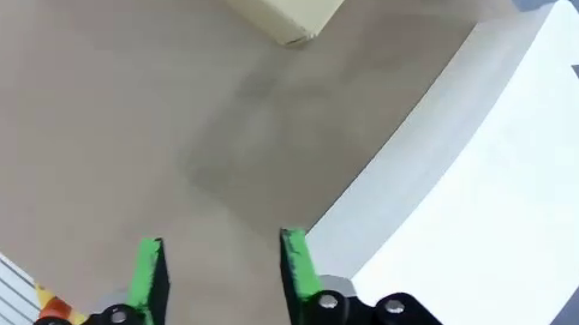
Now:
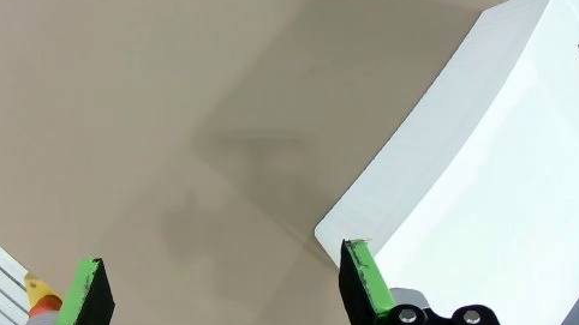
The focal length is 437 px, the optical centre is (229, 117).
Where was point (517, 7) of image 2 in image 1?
[511, 25]
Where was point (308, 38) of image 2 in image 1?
[292, 61]
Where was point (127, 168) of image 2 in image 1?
[121, 189]
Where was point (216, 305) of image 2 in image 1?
[209, 310]
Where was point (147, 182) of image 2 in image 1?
[140, 202]
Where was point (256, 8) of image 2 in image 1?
[240, 33]
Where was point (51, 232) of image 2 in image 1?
[54, 247]
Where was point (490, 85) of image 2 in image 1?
[470, 120]
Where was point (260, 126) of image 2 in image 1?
[245, 148]
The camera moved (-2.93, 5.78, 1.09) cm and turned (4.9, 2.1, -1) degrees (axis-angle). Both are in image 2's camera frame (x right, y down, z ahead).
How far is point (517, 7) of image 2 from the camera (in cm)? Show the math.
Same point in image 1: (511, 25)
Lens distortion: too large to triangulate
Depth: about 34.8 cm
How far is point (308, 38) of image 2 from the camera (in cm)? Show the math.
Same point in image 1: (292, 61)
Lens distortion: small
With the camera's turn undone = (292, 61) rotated by (-4.9, -2.1, 1) degrees = (276, 100)
Shift in y = 100 - 38 = 62 px
Pixels from centre = 100 - 117 = -17 px
Depth = (focal length * move down - pixels from centre * move ahead) / shift = (437 * 5.78 - (-17) * 1.09) / 62 = (2525.86 - (-18.53)) / 62 = 2544.39 / 62 = 41.0 cm
